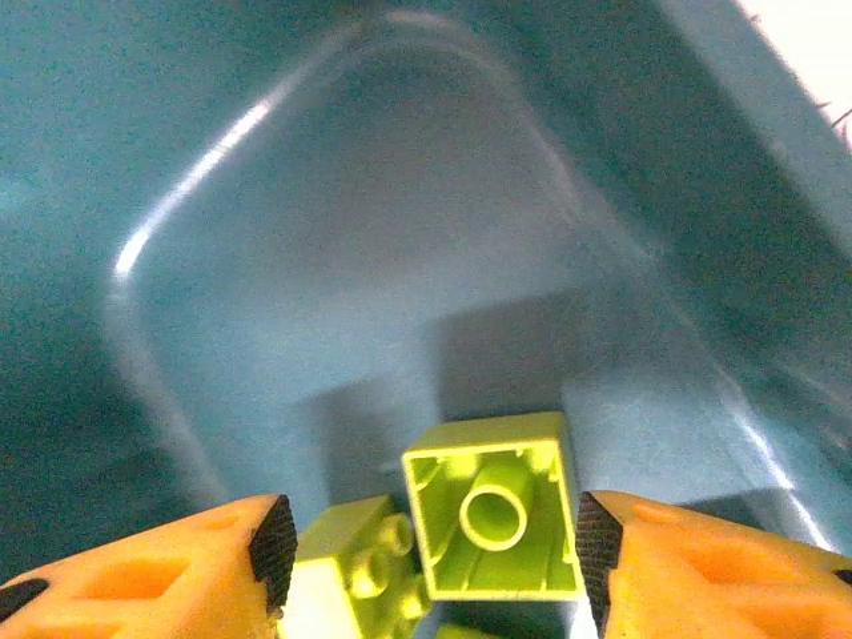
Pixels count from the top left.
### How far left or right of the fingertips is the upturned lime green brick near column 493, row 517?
Right: 1.3 cm.

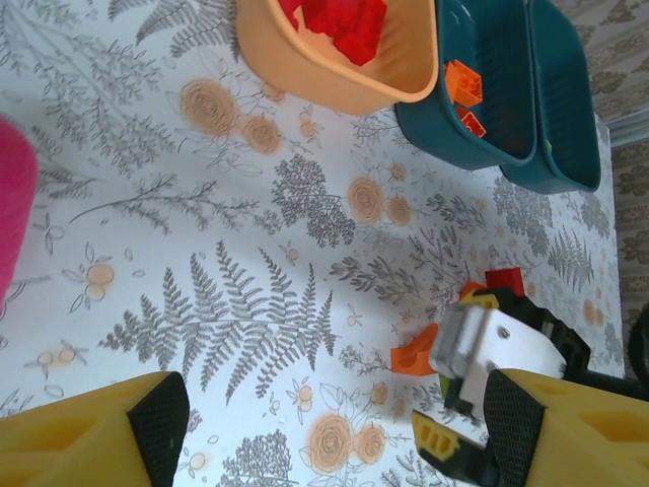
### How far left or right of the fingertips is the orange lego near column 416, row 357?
Right: 6.8 cm.

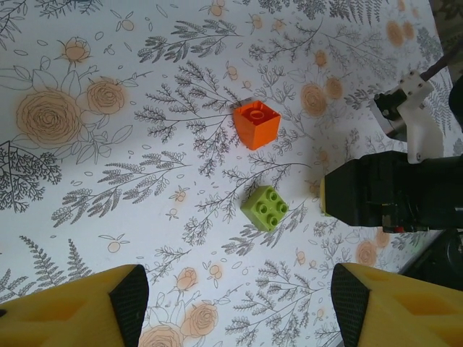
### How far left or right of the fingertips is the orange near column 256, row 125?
Right: 1.7 cm.

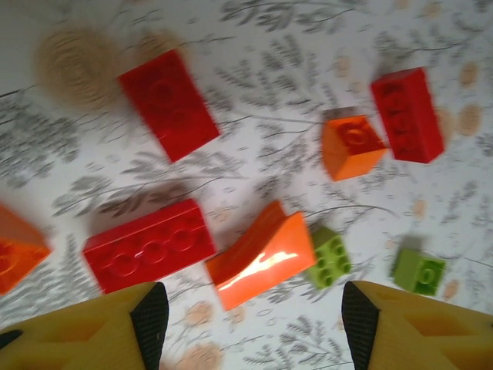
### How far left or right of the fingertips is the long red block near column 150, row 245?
Left: 5.5 cm.

